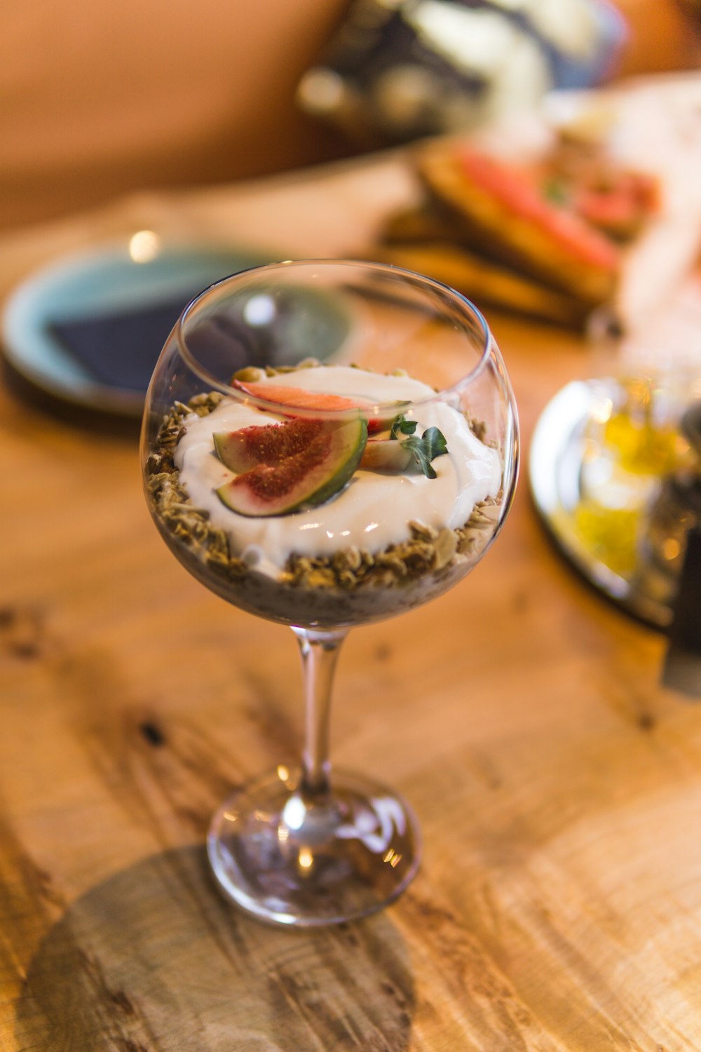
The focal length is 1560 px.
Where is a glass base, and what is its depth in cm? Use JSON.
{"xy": [315, 849], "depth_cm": 54.2}
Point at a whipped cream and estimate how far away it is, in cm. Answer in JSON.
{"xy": [364, 496], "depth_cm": 43.3}
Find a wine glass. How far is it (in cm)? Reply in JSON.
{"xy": [326, 523], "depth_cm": 42.8}
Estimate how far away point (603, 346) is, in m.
0.725
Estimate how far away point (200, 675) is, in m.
0.599
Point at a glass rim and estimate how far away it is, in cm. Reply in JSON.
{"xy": [336, 264], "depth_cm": 48.5}
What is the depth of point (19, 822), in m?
0.534
